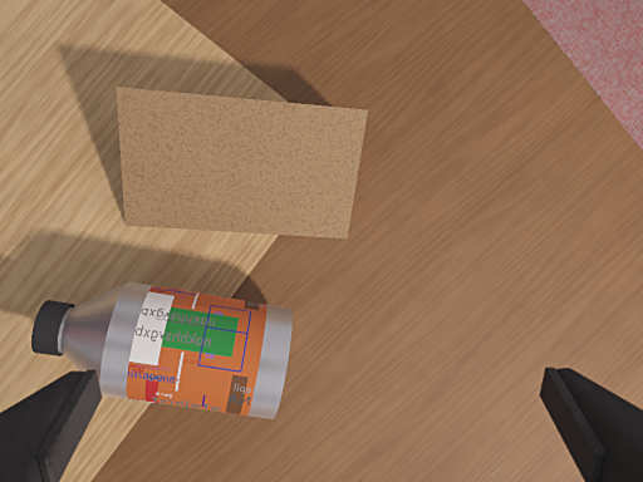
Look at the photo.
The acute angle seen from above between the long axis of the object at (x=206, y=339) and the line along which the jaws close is 11°.
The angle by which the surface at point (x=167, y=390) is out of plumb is 53°.
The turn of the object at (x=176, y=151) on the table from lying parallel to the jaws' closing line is 4°.
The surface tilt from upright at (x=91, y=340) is 54°.
